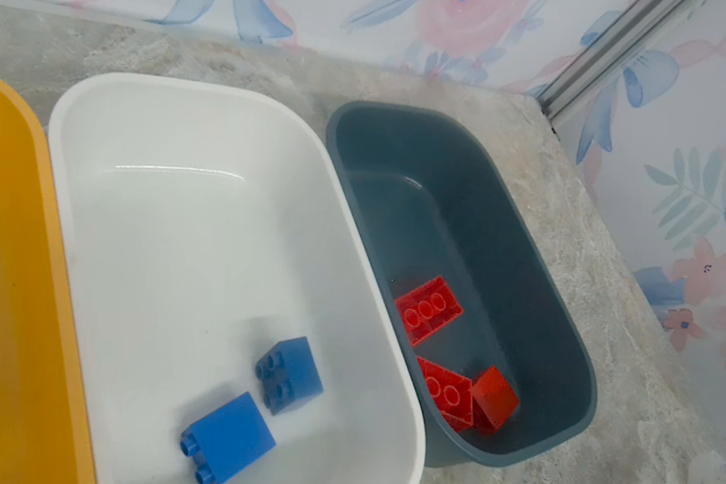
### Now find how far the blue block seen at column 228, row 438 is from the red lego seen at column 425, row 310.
0.17 m

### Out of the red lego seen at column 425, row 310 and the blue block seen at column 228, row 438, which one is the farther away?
The red lego

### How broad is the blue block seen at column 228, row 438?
0.04 m

